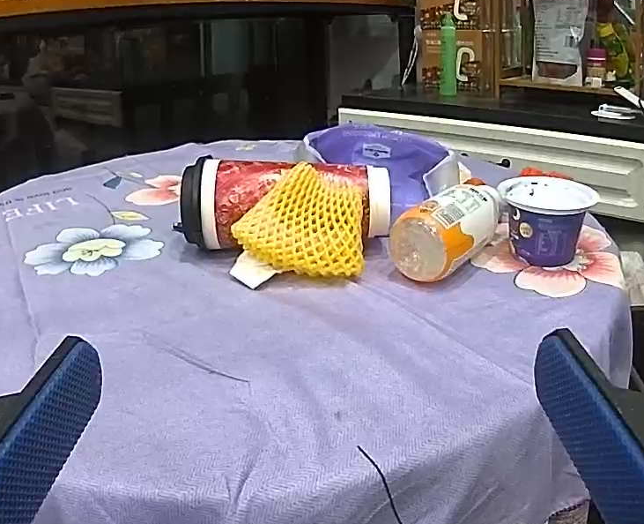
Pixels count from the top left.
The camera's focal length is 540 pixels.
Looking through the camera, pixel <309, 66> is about 1.742 m away.
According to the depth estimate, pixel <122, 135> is 1.970 m from the camera.
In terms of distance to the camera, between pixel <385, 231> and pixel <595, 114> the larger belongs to pixel <595, 114>.
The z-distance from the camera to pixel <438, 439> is 0.267 m.
